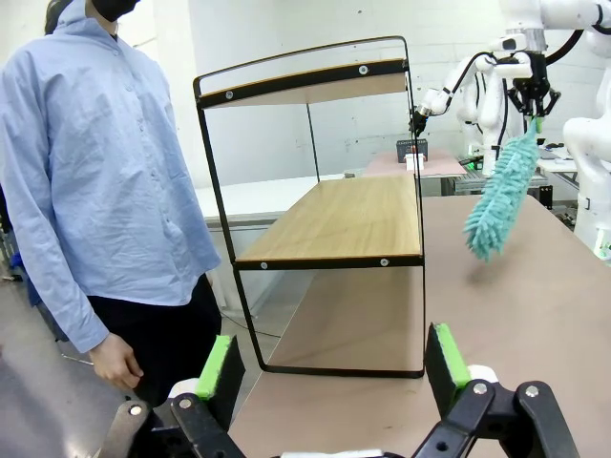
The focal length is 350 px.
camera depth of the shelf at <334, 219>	46.0cm
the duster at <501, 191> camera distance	53.4cm
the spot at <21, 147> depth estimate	41.2cm
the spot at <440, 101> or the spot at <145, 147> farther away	the spot at <440, 101>
